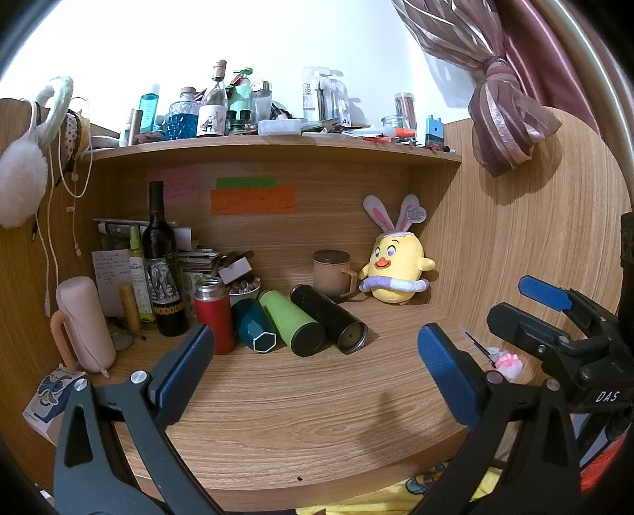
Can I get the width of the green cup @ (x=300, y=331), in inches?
Something like 2.3 in.
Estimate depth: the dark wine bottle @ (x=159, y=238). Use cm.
About 36.6 cm from the camera.
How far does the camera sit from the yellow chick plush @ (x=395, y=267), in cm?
It's roughly 53.9 cm from the lens.
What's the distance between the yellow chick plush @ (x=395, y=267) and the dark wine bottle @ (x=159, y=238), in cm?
The distance is about 49.4 cm.
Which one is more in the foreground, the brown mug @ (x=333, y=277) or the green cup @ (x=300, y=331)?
The green cup, it seems.
